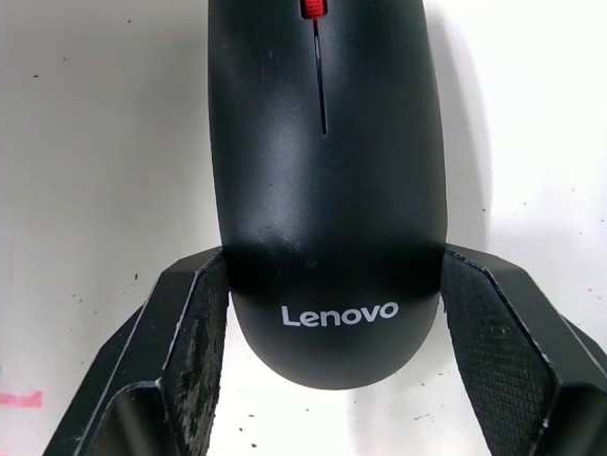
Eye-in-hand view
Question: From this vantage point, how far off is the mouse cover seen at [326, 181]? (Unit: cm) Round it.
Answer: Roughly 9 cm.

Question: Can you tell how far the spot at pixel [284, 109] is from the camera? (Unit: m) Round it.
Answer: Looks like 0.10 m.

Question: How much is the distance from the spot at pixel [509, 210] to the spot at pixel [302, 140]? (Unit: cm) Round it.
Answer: 7 cm

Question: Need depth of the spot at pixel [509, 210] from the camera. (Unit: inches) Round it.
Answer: Maybe 5 in.

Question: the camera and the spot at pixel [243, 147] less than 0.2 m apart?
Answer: yes

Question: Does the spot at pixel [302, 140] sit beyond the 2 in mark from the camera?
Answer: yes

